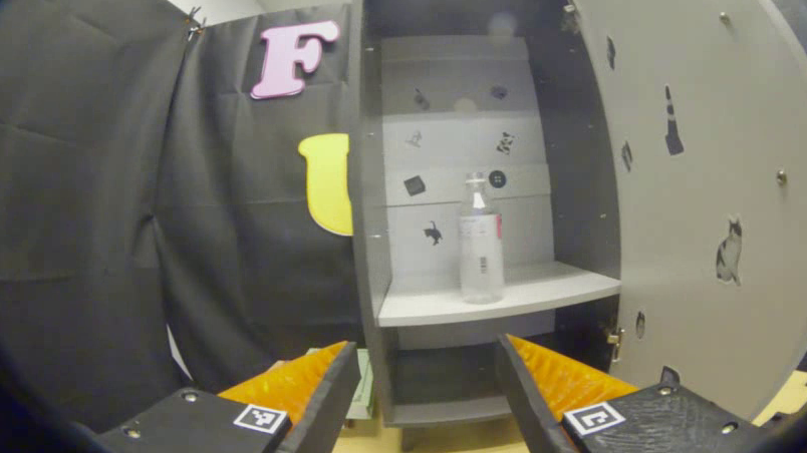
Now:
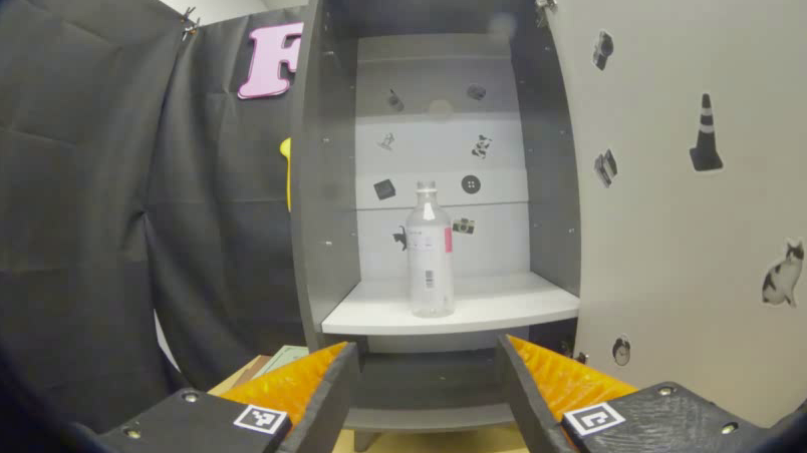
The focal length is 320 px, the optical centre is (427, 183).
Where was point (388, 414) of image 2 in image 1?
[436, 407]
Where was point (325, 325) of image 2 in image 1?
[381, 318]
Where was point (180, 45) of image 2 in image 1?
[186, 45]
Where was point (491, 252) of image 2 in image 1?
[518, 242]
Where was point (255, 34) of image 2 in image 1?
[267, 34]
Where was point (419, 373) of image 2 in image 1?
[458, 365]
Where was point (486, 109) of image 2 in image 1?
[508, 108]
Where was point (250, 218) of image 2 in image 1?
[268, 220]
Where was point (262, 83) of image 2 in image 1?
[276, 83]
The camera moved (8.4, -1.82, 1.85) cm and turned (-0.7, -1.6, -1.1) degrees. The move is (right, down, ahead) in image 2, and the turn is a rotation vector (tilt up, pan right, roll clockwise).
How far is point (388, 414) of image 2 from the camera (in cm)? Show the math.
Match in image 1: (436, 407)
Lens distortion: too large to triangulate
Depth ≈ 38.3 cm
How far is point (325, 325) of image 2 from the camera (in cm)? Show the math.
Match in image 1: (381, 318)
Lens distortion: too large to triangulate
Depth ≈ 37.5 cm
